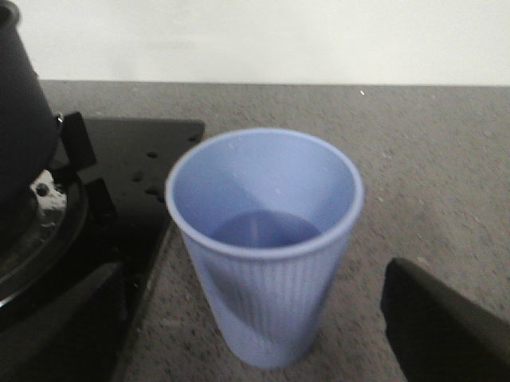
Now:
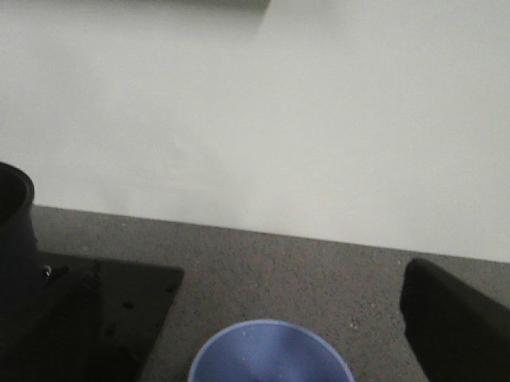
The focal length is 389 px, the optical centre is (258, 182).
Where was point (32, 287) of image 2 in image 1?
[44, 122]
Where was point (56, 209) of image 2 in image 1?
[64, 81]
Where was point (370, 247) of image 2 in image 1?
[401, 86]
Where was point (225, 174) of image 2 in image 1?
[236, 19]
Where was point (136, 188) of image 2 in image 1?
[141, 48]
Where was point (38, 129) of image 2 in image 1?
out of view
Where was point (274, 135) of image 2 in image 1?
out of view
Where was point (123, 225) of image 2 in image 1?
[134, 90]
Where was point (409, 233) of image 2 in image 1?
[445, 67]
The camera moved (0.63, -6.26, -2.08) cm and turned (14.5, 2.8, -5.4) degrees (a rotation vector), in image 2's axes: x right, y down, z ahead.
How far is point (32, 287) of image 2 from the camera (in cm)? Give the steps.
Same point in image 1: (44, 122)
Lens distortion: small
Corrected for the turn = (44, 122) rotated by (-14.5, -2.8, 5.4) degrees = (24, 200)
Disparity in y = 200 - 287 = -87 px
Pixels from centre = 200 - 182 = 18 px
Depth = (focal length × move down - pixels from centre × move ahead) / disparity = (389 × (-6.26) - 18 × (-2.08)) / (-87) = (-2435.14 - (-37.44)) / (-87) = -2397.7 / (-87) = 27.6 cm
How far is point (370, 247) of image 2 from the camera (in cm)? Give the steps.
Same point in image 1: (401, 86)
Lens distortion: small
Corrected for the turn = (401, 86) rotated by (-14.5, -2.8, 5.4) degrees = (380, 199)
Disparity in y = 199 - 247 = -48 px
Pixels from centre = 199 - 182 = 17 px
Depth = (focal length × move down - pixels from centre × move ahead) / disparity = (389 × (-6.26) - 17 × (-2.08)) / (-48) = (-2435.14 - (-35.36)) / (-48) = -2399.78 / (-48) = 50.0 cm
